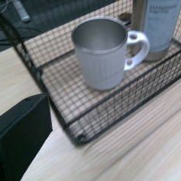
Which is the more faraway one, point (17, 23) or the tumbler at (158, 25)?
point (17, 23)

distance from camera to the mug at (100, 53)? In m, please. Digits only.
0.239

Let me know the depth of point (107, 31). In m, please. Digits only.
0.285

